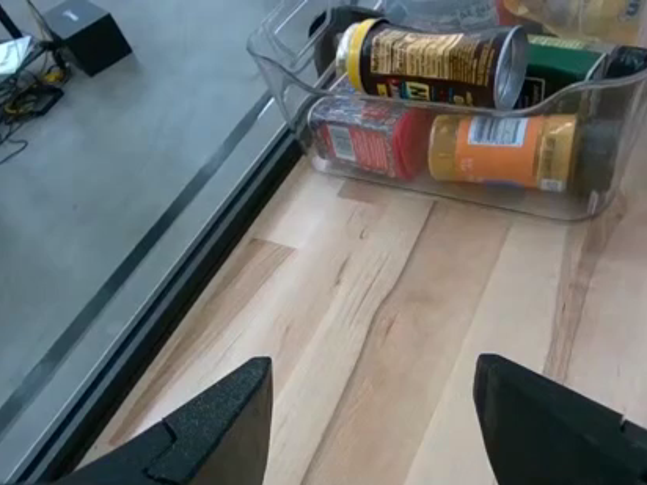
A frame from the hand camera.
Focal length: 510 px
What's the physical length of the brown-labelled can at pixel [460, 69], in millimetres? Around 123 millimetres, longest side.
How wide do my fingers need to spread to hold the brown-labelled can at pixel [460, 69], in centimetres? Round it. About 4 centimetres across.
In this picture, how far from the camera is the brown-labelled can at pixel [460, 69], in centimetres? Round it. Roughly 30 centimetres.
